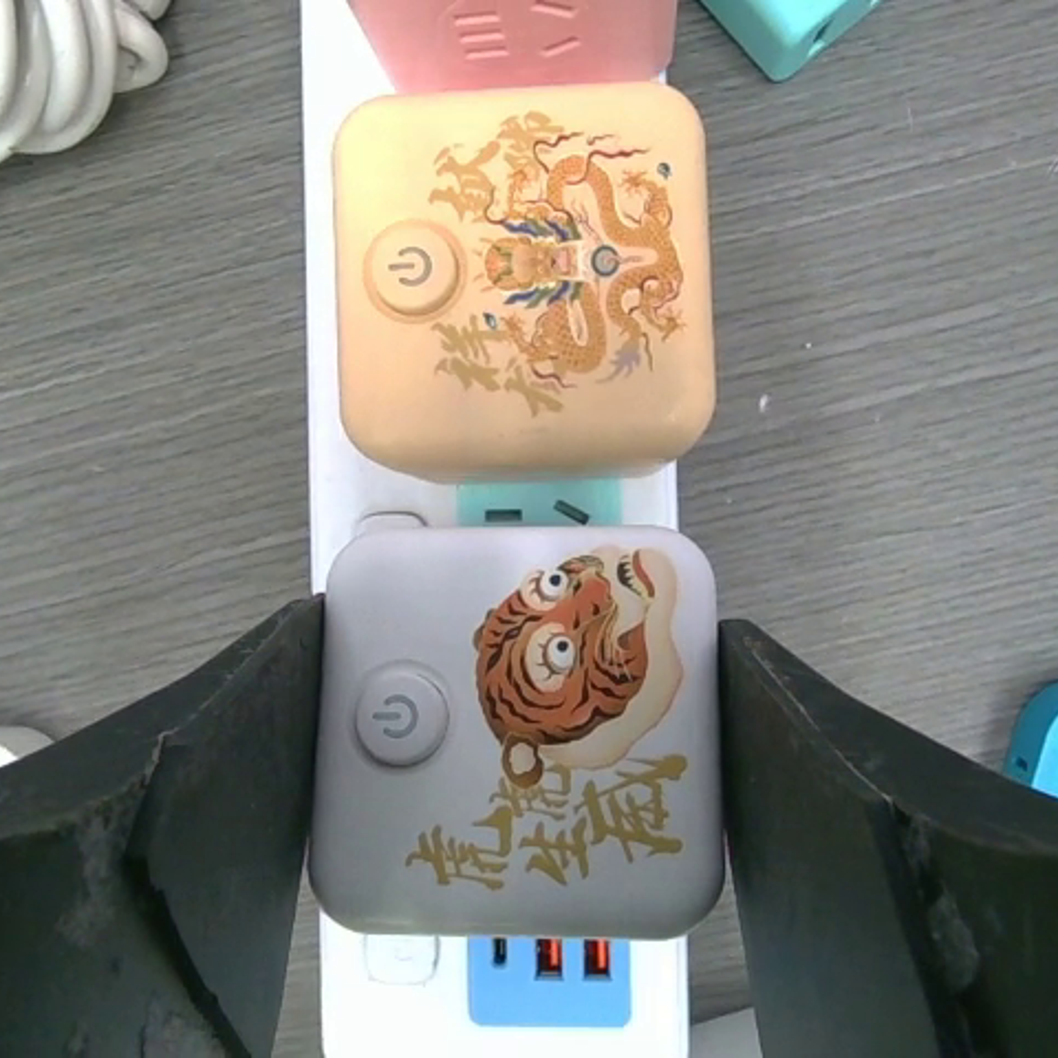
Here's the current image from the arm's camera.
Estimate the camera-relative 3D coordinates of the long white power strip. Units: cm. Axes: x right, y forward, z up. (-3.1, 20.1, -9.5)
